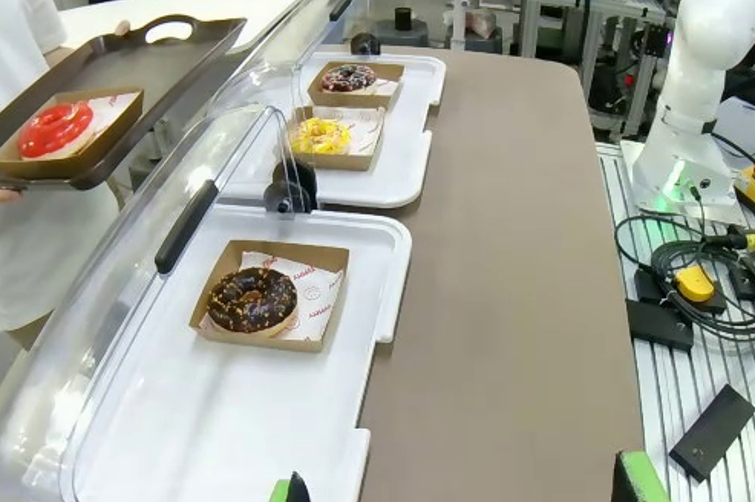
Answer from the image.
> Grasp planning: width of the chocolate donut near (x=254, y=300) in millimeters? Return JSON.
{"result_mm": 91}
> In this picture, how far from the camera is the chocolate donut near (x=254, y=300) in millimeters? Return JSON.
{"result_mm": 550}
